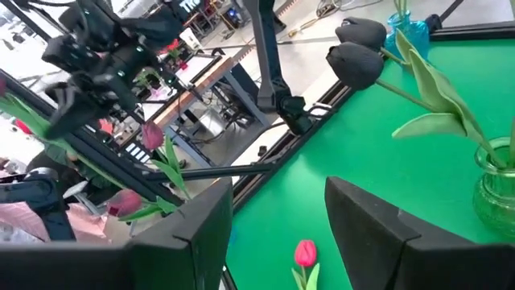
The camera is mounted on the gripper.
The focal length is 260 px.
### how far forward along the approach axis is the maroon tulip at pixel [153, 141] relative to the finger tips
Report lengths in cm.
30.7 cm

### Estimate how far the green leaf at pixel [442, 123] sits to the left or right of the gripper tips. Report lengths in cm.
right 14.3 cm

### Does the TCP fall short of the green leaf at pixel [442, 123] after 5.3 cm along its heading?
yes

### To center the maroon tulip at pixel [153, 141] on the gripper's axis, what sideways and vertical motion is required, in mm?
left 180 mm and down 93 mm

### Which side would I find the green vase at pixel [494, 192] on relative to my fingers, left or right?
right

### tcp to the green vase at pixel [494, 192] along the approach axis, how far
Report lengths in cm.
14.7 cm

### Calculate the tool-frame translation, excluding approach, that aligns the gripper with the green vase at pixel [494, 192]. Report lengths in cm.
right 24.5 cm and down 9.2 cm

